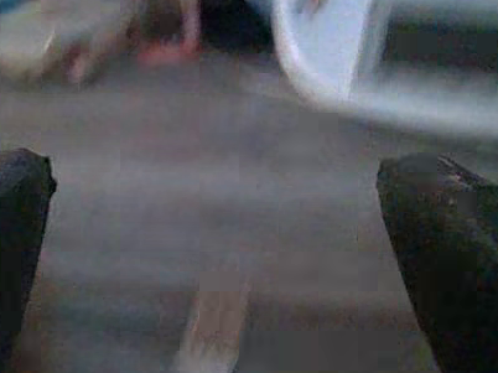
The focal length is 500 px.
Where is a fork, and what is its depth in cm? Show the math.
Position in the image: (205, 346)
Edges: (175, 362), (232, 372)
Apparent size = √((232 − 175)² + (372 − 362)²) = 58 px
True size ≈ 2.4 cm
Depth = focal length × true size ÷ apparent size = 500 × 2.4 ÷ 58 = 20.7 cm
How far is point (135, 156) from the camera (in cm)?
36.3
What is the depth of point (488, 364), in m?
0.067
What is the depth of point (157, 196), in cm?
31.8
